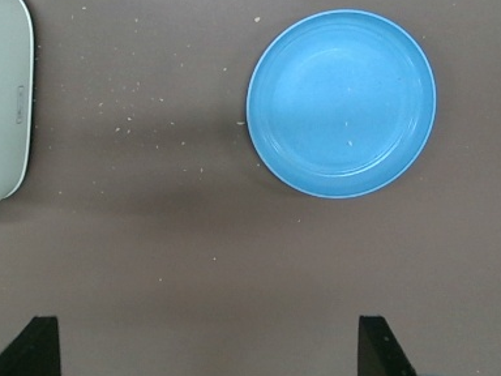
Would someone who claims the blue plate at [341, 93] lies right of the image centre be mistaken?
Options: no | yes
no

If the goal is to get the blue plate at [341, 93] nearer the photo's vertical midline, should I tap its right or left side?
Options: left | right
right

